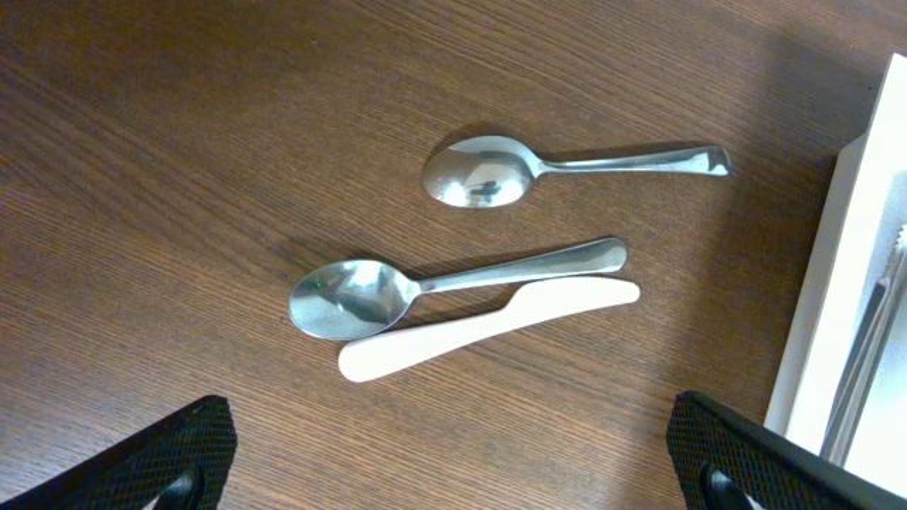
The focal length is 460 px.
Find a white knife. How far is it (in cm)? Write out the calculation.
Location: (546, 299)
Edges: (339, 364), (622, 280)
Size in the image = sqrt((622 - 339)^2 + (364 - 280)^2) = 295 px
Real size ≈ 16.8 cm
Distance = focal length * real size / size in the image = 460 * 16.8 / 295 = 26.2 cm
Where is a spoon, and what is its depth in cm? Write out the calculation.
Location: (479, 174)
Edges: (424, 172), (727, 172)
Size in the image = 727 - 424 = 303 px
Real size ≈ 19.0 cm
Distance = focal length * real size / size in the image = 460 * 19.0 / 303 = 28.8 cm
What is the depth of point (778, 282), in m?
0.28
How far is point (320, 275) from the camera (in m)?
0.24
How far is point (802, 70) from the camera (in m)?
0.30
